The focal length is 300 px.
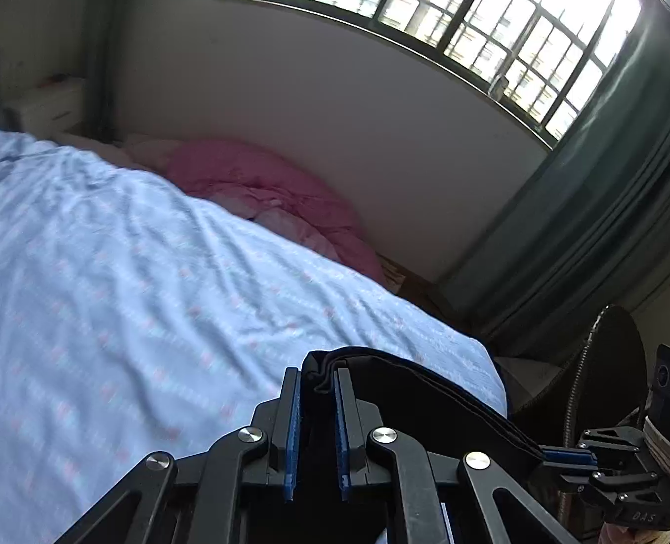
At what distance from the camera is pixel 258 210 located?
106.5 cm

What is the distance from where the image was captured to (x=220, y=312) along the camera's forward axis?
377 millimetres

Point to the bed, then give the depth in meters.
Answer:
[98,287], 0.313 meters

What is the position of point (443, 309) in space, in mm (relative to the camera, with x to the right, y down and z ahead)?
(537, 174, 1418)

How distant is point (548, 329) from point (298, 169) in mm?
1370

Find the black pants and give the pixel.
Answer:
(419, 386)

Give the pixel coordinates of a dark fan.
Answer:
[617, 351]

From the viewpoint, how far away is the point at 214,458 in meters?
0.06

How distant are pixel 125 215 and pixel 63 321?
0.22 metres

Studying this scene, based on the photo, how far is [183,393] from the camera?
283 mm

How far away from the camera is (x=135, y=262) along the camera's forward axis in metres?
0.37

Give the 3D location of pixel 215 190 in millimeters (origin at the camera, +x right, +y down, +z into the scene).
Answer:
(-447, -317, 1064)

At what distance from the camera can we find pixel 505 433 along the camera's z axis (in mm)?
140

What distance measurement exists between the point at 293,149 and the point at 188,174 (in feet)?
1.45

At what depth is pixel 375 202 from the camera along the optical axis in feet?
4.09

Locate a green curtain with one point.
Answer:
[592, 203]

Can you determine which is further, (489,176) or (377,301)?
(489,176)

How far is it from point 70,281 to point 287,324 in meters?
0.32

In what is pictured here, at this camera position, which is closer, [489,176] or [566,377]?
[566,377]

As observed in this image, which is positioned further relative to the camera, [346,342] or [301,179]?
[301,179]

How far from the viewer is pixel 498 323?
4.217ft

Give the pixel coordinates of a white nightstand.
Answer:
(49, 107)

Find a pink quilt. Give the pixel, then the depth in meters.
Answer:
(271,198), 1.110 meters
